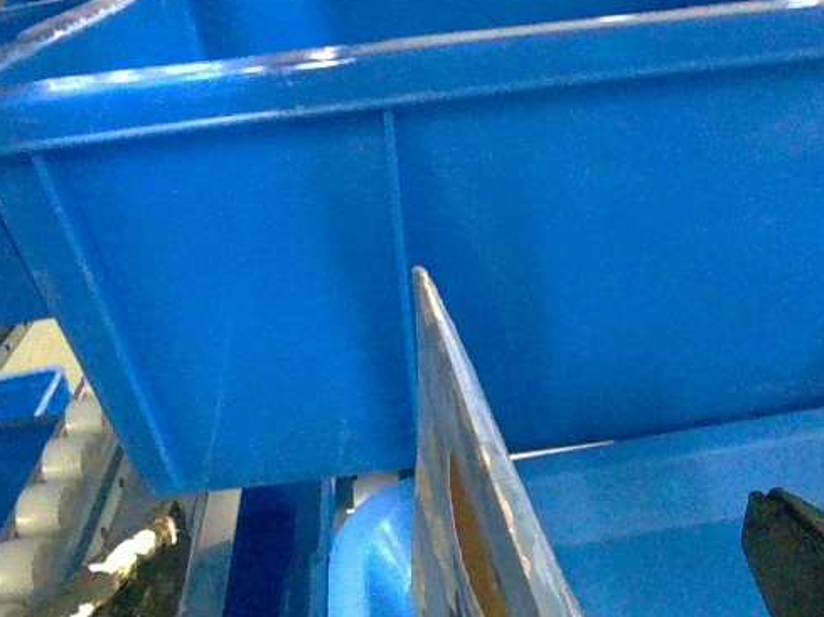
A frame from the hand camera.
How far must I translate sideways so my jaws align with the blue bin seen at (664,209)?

7.4 cm to the right

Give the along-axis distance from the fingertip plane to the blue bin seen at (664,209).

14.1 cm

